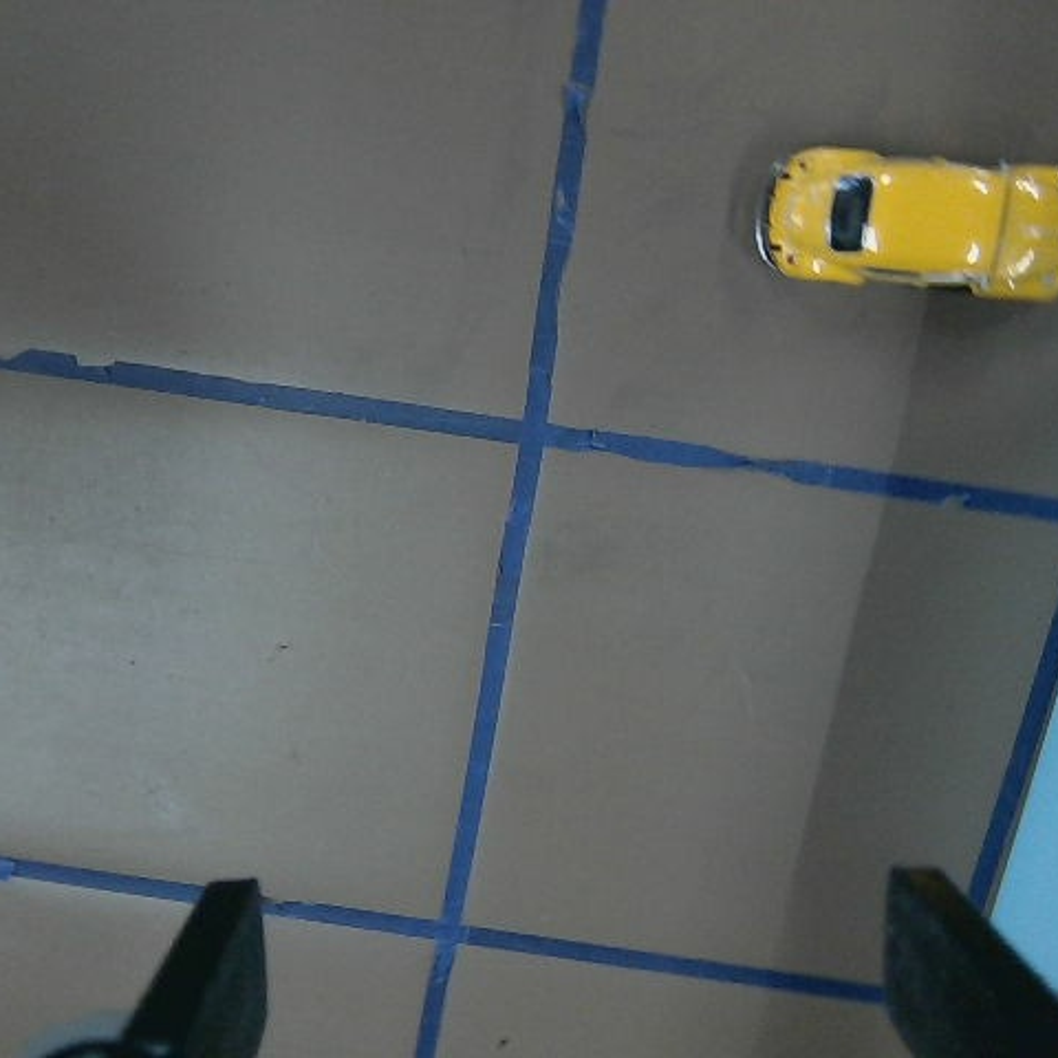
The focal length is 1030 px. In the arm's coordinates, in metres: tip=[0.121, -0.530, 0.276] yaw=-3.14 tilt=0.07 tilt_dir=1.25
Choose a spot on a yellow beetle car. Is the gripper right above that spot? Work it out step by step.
Yellow beetle car: at (847, 214)
Going straight down, the gripper lands at: (535, 548)
Gap right in the image ≈ 0.115 m
Gap up in the image ≈ 0.130 m
Image right, in the arm's axes = (cos(yaw), sin(yaw)) = (cos(-3.14), sin(-3.14)) = (-1.000, -0.002)
Image up, in the arm's axes = (-sin(yaw), cos(yaw)) = (0.002, -1.000)
Move = gap right × image right + gap up × image up = 0.115 × (-1.000, -0.002) + 0.130 × (0.002, -1.000) = (-0.115, -0.130) m
New position = tip + move = (0.121, -0.530) + (-0.115, -0.130) = (0.006, -0.660) m
Length of the move = √((-0.115)² + (-0.130)²) = 0.174 m
Lined up (within 0.02 m)? 0.174 ≥ 0.02, so no
